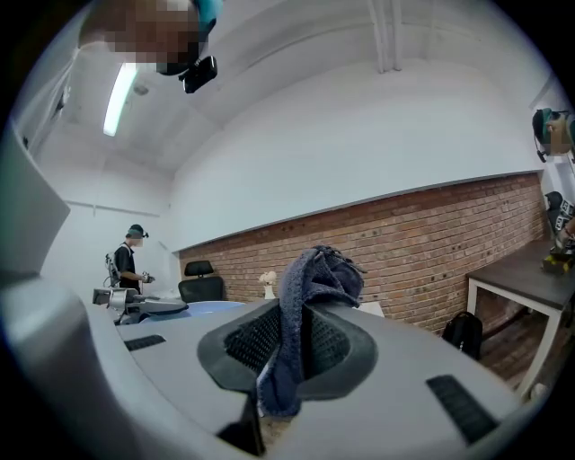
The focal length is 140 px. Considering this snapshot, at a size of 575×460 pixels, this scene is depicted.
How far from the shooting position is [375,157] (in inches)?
34.82

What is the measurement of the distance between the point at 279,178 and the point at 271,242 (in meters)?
0.646

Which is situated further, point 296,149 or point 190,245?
point 190,245

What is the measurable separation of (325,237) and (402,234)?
0.642m

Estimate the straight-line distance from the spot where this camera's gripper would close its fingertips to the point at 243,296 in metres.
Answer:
1.695

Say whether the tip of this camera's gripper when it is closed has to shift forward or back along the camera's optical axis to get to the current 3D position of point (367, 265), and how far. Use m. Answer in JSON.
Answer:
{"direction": "forward", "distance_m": 0.883}

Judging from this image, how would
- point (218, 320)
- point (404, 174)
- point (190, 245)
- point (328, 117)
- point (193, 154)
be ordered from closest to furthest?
point (218, 320)
point (404, 174)
point (328, 117)
point (190, 245)
point (193, 154)

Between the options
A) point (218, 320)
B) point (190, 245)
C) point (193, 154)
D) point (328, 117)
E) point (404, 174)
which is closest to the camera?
point (218, 320)

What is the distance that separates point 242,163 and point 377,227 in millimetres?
1609

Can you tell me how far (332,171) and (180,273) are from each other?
337.1 cm

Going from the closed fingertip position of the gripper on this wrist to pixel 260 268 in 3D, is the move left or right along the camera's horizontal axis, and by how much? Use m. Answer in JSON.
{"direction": "left", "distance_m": 0.294}

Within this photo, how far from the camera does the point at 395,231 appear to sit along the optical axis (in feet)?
2.999

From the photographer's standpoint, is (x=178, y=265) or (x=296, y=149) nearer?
(x=296, y=149)

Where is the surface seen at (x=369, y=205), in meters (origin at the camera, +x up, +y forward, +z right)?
(0.216, 1.018, 0.681)

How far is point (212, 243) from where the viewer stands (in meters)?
1.903

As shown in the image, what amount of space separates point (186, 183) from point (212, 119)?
1.307 metres

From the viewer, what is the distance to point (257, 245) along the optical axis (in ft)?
4.879

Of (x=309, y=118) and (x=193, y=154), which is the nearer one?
(x=309, y=118)

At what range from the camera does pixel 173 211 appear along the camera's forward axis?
2.420 metres

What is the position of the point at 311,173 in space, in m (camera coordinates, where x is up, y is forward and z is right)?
(0.498, 1.115, 0.206)

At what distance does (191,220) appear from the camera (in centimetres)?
196.3

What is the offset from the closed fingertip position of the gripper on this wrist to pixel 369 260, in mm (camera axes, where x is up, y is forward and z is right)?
(-178, 879, 667)

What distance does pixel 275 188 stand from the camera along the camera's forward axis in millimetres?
1266

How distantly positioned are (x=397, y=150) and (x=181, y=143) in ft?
11.391

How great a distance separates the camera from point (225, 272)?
5.615 ft

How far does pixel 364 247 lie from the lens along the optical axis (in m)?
1.013

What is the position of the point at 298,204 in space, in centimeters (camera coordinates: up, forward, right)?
(23.1, 114.7, 9.6)
